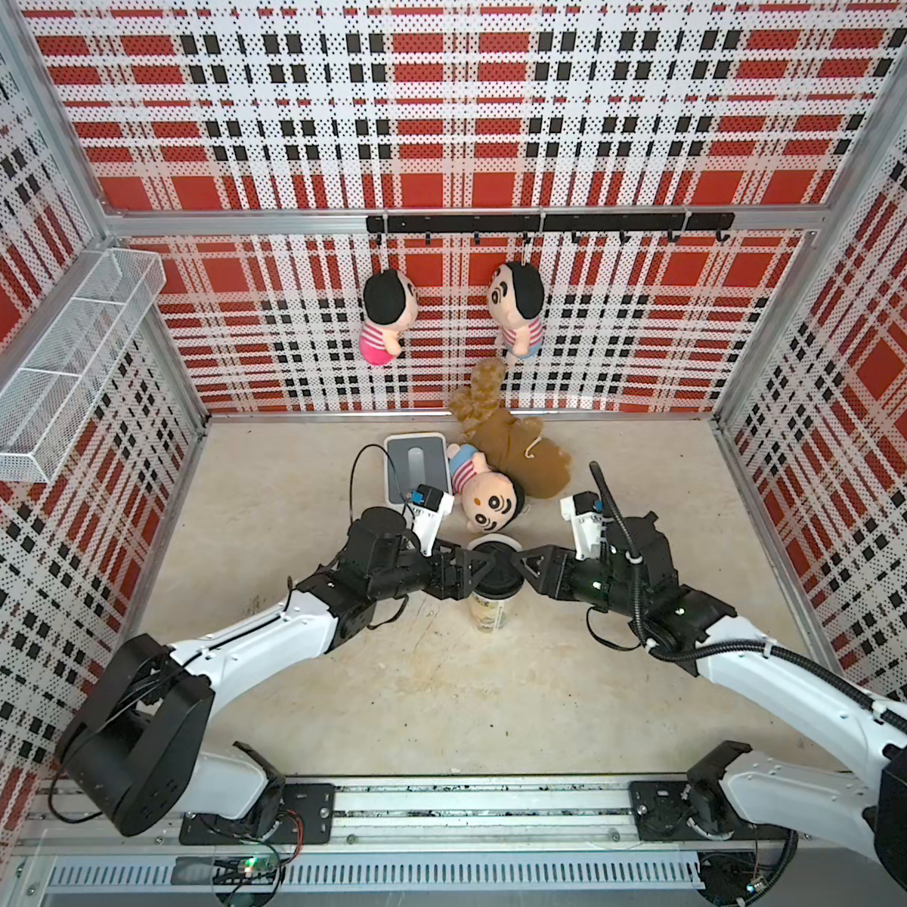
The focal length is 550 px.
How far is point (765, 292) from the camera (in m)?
1.047
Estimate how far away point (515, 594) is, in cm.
78.2
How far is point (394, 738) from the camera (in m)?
0.818
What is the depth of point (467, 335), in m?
1.138
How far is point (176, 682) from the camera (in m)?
0.468
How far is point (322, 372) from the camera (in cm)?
120.8
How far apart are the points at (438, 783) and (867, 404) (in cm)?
86.7
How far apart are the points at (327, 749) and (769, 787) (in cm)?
56.5
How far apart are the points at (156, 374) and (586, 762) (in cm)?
104.5
